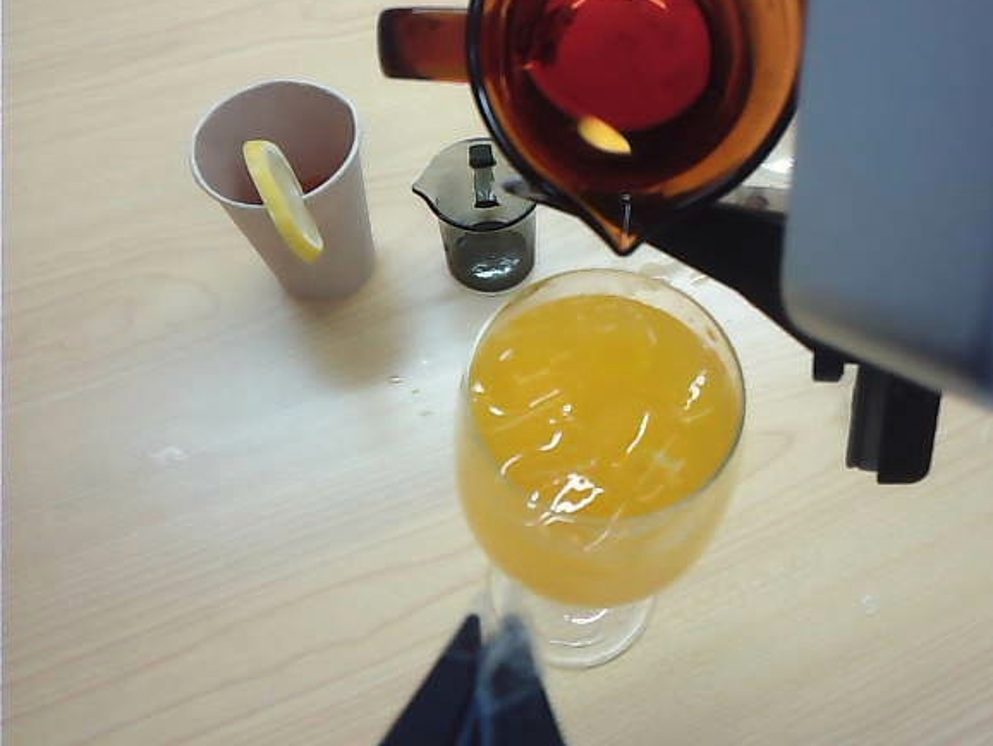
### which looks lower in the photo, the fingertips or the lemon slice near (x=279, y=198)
The fingertips.

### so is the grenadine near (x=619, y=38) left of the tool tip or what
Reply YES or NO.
NO.

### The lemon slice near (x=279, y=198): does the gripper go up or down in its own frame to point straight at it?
down

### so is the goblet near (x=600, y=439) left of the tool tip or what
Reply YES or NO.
NO.

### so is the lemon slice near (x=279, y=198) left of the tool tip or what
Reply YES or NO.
YES.

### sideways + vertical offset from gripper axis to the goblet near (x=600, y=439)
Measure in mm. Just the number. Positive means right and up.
[16, -22]

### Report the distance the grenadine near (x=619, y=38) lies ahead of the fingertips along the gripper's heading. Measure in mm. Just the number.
100

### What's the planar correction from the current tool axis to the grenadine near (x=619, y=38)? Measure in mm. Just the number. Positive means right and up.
[19, 56]

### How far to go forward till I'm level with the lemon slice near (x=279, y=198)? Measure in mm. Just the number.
227

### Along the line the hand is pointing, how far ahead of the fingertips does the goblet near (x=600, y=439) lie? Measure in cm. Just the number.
7

